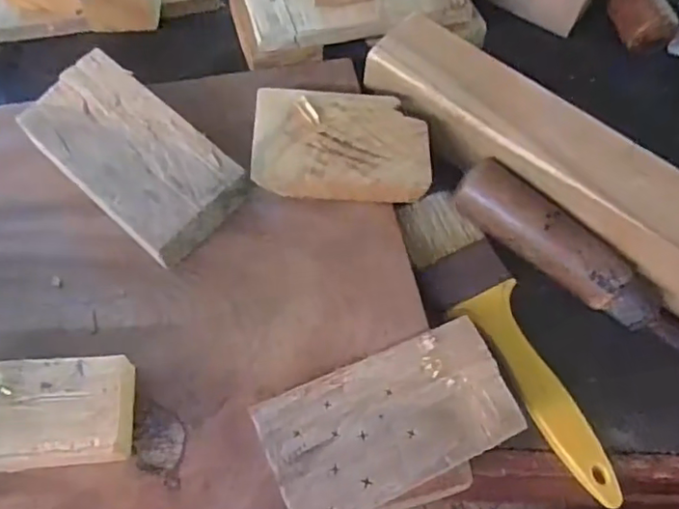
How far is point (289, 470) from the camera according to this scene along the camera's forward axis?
0.830 ft

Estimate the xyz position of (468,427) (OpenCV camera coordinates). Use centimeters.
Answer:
(5.8, 7.7, 26.6)

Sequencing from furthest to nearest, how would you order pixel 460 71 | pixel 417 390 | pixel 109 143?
pixel 460 71
pixel 109 143
pixel 417 390

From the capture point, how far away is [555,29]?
1.338 ft

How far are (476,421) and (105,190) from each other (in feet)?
0.688

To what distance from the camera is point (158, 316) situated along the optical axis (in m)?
0.291

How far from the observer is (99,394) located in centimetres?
25.2

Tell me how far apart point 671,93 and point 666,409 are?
220mm

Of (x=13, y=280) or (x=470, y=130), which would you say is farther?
(x=470, y=130)

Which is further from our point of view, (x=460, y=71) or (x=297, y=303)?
(x=460, y=71)

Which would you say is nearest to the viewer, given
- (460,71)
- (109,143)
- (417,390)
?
(417,390)

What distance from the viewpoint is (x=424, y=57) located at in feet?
1.119

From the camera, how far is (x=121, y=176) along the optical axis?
0.297m

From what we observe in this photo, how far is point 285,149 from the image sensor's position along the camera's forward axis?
1.032 ft

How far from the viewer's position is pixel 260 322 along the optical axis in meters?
0.291

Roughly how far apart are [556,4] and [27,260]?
0.360 m

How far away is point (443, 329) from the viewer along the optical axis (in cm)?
28.8

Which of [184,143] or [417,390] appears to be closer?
[417,390]

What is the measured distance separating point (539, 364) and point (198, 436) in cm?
17.1

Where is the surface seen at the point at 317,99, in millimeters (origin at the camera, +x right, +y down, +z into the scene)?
(-12, -86, 331)

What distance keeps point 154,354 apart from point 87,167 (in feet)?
0.334

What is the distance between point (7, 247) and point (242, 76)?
16.8cm

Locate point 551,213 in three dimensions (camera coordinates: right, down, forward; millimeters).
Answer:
(110, -21, 313)
